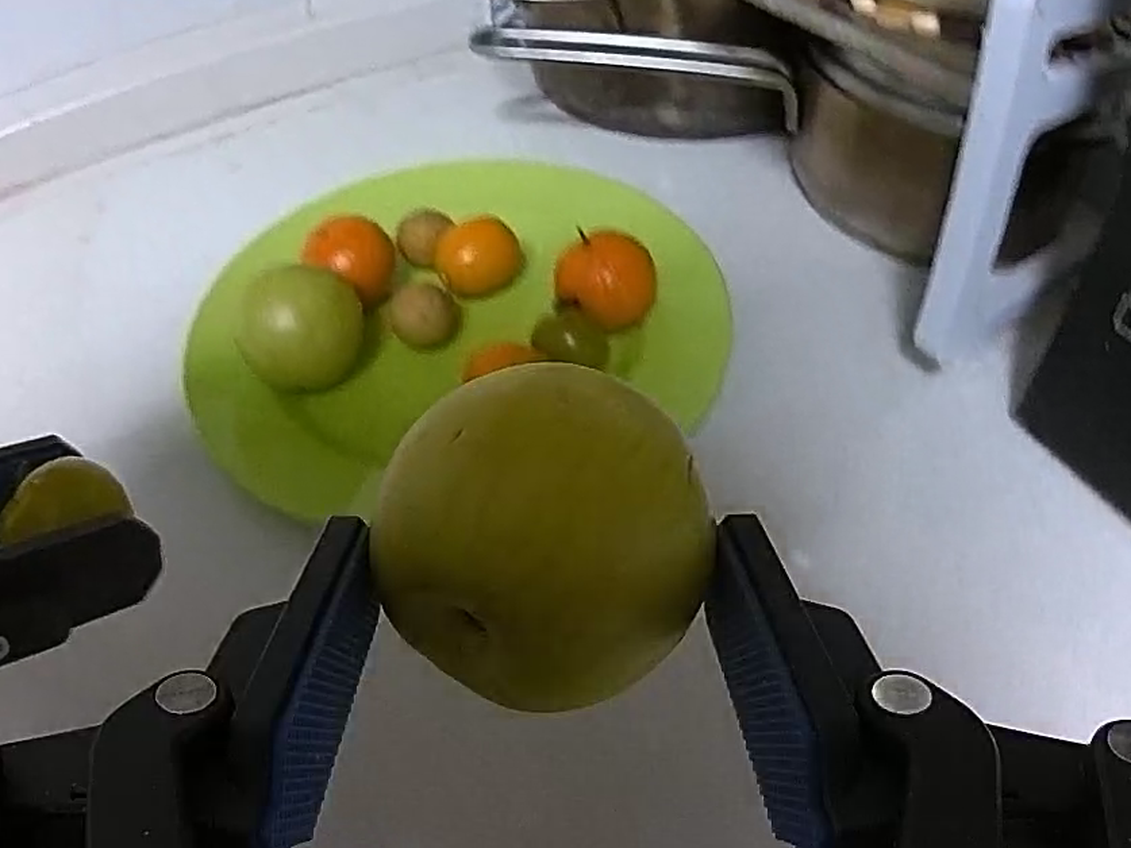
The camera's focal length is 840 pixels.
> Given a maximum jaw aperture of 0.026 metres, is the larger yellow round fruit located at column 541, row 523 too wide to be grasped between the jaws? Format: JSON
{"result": true}
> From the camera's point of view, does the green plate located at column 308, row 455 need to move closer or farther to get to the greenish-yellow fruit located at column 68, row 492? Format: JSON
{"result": "closer"}
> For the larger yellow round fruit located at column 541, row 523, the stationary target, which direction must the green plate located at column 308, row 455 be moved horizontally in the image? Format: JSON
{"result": "right"}
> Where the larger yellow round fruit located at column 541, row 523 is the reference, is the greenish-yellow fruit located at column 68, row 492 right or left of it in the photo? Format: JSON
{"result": "left"}
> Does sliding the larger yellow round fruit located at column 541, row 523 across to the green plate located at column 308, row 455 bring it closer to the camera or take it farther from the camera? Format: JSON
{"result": "farther"}
